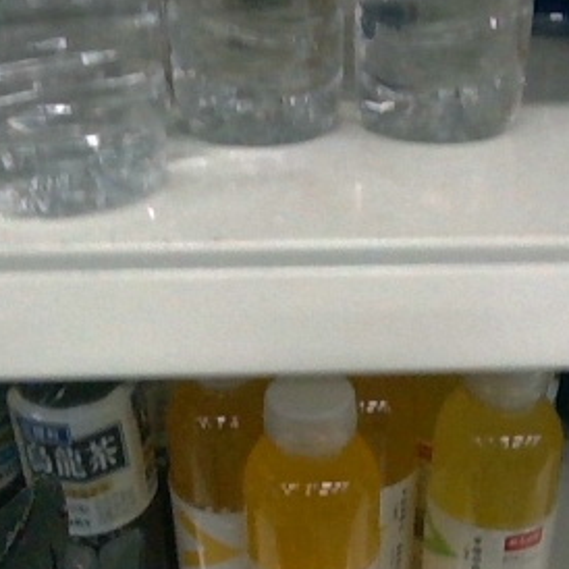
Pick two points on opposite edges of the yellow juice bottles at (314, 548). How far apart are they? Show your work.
Actual span ≈ 5.9 cm
Edge pixels: (250, 548), (378, 548)
Span in pixels = 378 - 250 = 128 px
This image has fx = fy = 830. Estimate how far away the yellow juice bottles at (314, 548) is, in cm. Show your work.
Distance from the camera = focal length * actual span / span in pixels = 830 * 5.9 / 128 = 38.3 cm
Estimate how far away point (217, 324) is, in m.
0.22
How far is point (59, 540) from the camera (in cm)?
9.8
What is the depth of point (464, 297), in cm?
22.3
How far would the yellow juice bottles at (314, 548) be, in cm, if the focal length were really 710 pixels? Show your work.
Distance from the camera = focal length * actual span / span in pixels = 710 * 5.9 / 128 = 32.7 cm
